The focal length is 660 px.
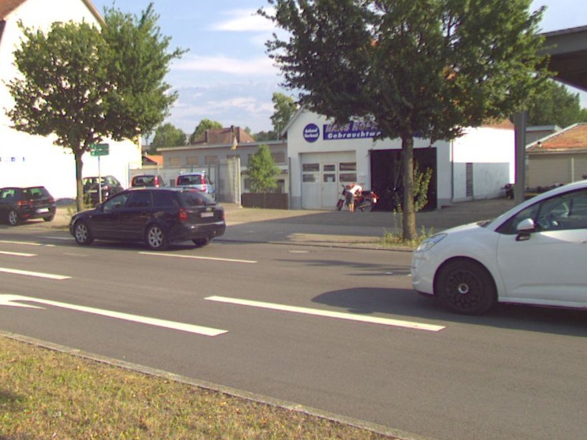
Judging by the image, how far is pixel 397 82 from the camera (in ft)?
53.6

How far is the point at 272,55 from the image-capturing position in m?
17.1

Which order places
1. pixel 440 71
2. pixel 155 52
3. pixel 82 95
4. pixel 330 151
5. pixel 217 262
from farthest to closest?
pixel 330 151 > pixel 82 95 > pixel 155 52 > pixel 440 71 > pixel 217 262

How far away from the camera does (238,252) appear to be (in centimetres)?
1461

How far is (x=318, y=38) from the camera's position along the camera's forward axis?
53.2 feet

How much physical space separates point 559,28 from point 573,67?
4282 mm

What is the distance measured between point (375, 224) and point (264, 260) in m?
8.92

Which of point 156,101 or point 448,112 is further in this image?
point 156,101

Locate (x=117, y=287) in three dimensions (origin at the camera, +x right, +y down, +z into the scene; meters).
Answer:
(-2.59, 0.97, 9.50)

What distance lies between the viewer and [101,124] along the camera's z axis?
21607mm

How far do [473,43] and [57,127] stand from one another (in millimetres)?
14557

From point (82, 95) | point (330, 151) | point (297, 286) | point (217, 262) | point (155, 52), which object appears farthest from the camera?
point (330, 151)

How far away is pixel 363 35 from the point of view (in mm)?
15244

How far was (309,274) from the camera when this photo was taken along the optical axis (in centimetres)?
1114

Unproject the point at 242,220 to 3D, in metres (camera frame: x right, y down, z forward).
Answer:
(-1.15, 0.00, 14.62)

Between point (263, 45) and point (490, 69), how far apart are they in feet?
17.8

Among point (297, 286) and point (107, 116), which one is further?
point (107, 116)

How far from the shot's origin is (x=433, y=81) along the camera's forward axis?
49.0 ft

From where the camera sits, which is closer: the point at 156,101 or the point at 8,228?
the point at 156,101

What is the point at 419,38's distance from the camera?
16.3m

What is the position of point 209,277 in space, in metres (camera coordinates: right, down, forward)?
(-1.33, 0.89, 10.45)

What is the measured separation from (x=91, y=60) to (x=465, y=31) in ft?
39.9

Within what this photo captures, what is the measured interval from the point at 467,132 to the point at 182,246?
7472mm
